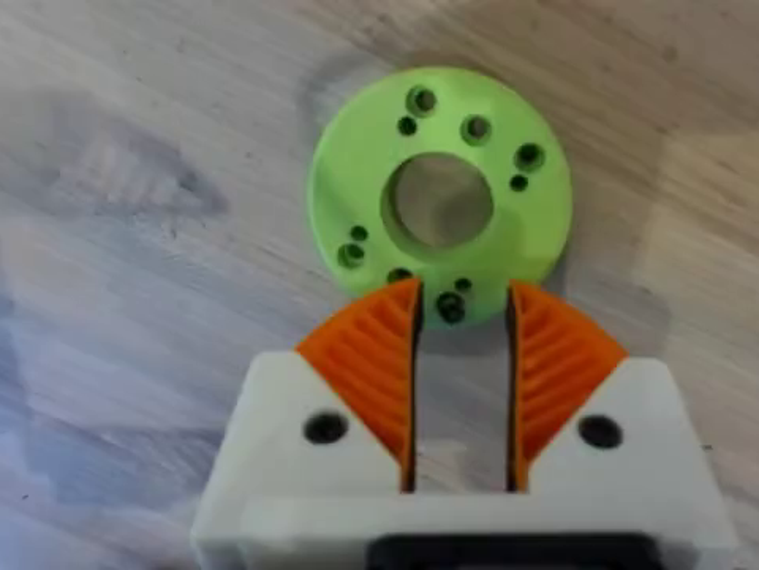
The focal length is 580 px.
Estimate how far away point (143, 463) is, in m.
0.26
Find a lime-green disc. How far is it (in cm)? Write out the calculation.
Position in the image: (434, 110)
Opposite edges: (320, 144), (563, 244)
Span in the image = sqrt((563 - 320)**2 + (244 - 144)**2) = 263 px
Actual span ~ 8.8 cm
Depth = focal length * actual span / span in the image = 580 * 8.8 / 263 = 19.4 cm
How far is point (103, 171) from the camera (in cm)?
22.2
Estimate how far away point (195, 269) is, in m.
0.23
